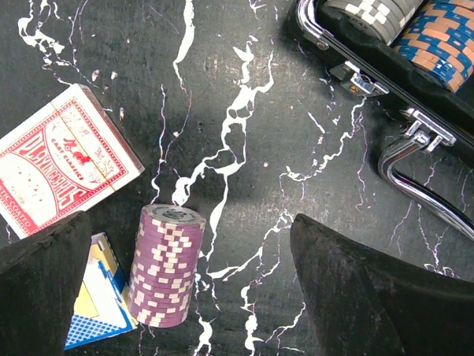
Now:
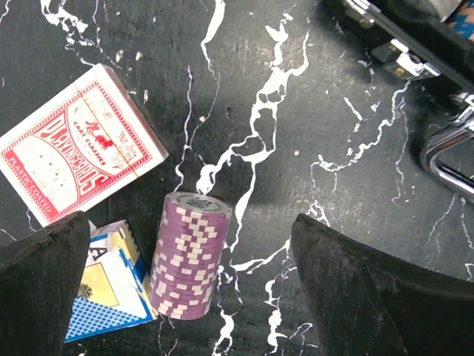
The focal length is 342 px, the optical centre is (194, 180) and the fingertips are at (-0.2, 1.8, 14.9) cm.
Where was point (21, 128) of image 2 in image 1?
[0, 146]
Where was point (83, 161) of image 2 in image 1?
[62, 176]
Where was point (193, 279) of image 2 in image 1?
[170, 288]
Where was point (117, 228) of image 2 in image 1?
[96, 240]
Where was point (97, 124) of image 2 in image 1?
[74, 140]
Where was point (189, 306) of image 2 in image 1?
[167, 314]
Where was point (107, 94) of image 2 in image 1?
[84, 112]
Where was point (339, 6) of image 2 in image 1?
[298, 30]
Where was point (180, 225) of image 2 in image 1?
[156, 236]
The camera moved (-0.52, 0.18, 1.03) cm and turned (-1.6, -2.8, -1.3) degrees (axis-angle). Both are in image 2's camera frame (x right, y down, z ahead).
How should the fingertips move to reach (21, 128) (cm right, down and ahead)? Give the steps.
Match in image 1: (0, 146)
Lens distortion: small
With the camera's turn undone = (0, 146) rotated by (1.6, 2.8, 1.3) degrees = (22, 133)
Disparity in y = 133 - 128 = 5 px, too small to triangulate
Depth by eye: about 20.0 cm
Right of the camera = (x - centre x) * depth / focal length = (21 - 194) * 20.0 / 342 = -10.1 cm
Down from the camera = (y - centre y) * depth / focal length = (128 - 180) * 20.0 / 342 = -3.0 cm
Offset = (right, down, depth) - fingertips = (-10.1, -3.0, 20.0) - (-0.2, 1.8, 14.9) = (-9.9, -4.8, 5.1) cm
Between the fingers? no
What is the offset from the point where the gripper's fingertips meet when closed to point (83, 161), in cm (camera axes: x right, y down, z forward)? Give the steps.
Match in image 1: (62, 176)
Lens distortion: small
With the camera's turn undone = (62, 176) rotated by (1.6, 2.8, 1.3) degrees = (81, 164)
Disparity in y = 164 - 161 = 3 px, too small to triangulate
Depth by eye: about 20.1 cm
Right of the camera = (x - centre x) * depth / focal length = (83 - 194) * 20.1 / 342 = -6.5 cm
Down from the camera = (y - centre y) * depth / focal length = (161 - 180) * 20.1 / 342 = -1.1 cm
Offset = (right, down, depth) - fingertips = (-6.5, -1.1, 20.1) - (-0.2, 1.8, 14.9) = (-6.3, -2.9, 5.2) cm
Between the fingers? no
